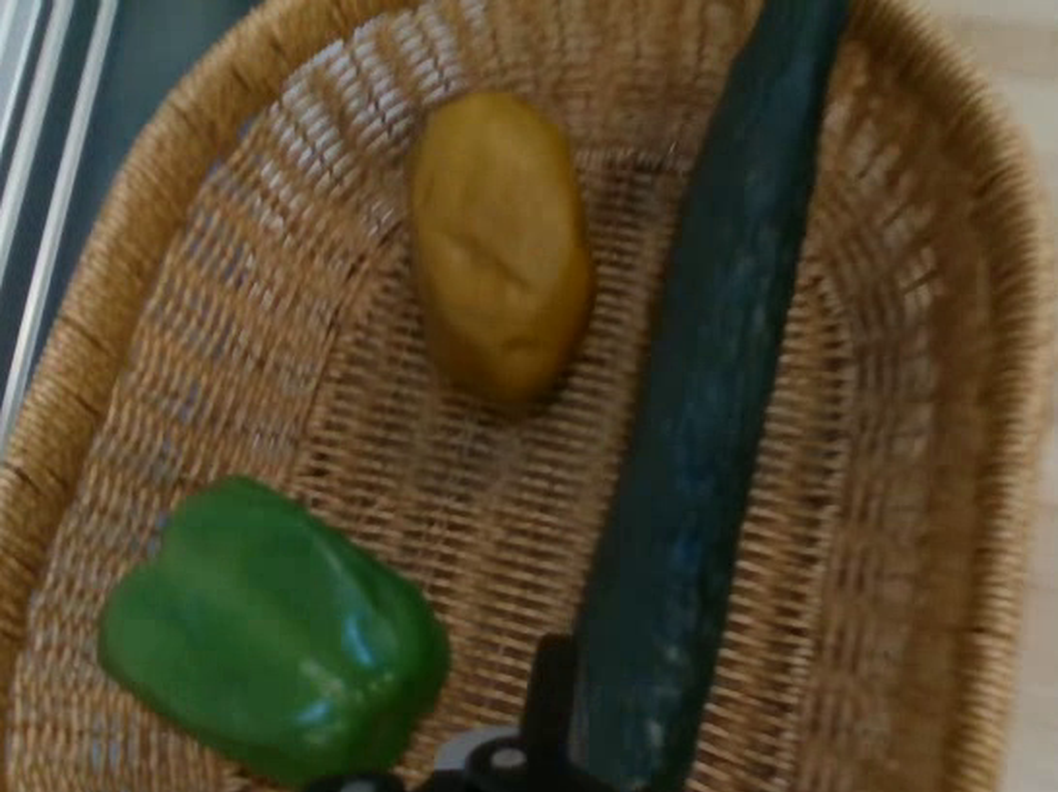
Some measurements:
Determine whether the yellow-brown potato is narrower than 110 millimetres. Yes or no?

yes

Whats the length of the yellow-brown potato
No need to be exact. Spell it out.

ninety millimetres

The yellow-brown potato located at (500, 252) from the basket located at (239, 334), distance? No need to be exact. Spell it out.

one hundred two millimetres

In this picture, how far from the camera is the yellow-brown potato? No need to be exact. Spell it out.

three hundred twenty-seven millimetres

